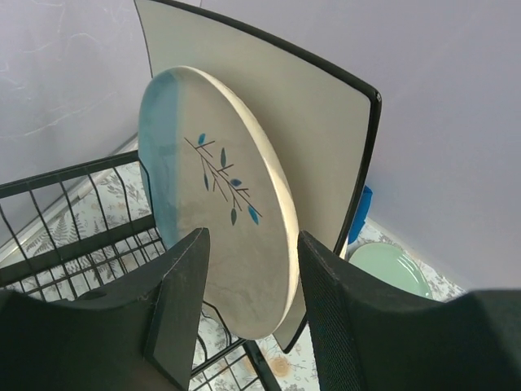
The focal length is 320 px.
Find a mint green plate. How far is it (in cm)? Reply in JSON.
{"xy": [380, 260], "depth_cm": 64.4}
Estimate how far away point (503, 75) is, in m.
0.43
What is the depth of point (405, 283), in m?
0.64
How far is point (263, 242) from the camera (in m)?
0.19
